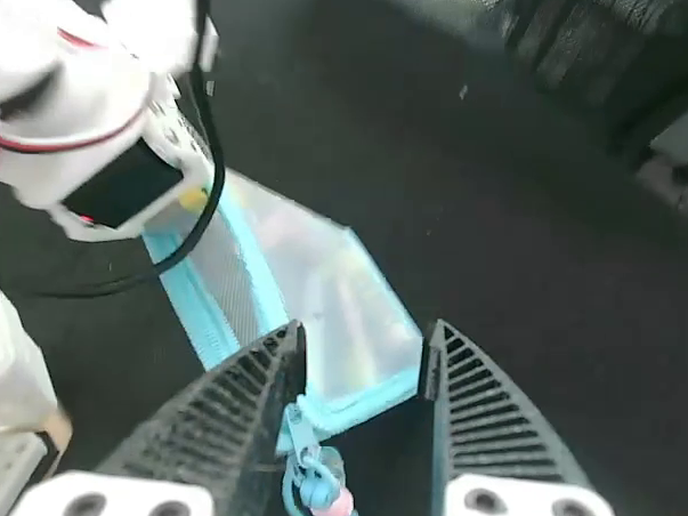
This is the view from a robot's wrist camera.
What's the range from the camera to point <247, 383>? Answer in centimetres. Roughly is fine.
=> Approx. 11 centimetres.
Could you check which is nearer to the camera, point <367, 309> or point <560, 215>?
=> Point <367, 309>.
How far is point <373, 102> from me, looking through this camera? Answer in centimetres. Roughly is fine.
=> Approx. 47 centimetres.
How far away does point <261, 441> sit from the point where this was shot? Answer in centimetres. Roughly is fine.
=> Approx. 10 centimetres.
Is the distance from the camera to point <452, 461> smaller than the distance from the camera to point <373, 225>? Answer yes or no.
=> Yes.
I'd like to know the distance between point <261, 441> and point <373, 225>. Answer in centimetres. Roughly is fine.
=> Approx. 31 centimetres.
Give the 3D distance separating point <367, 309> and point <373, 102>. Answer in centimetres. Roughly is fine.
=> Approx. 21 centimetres.
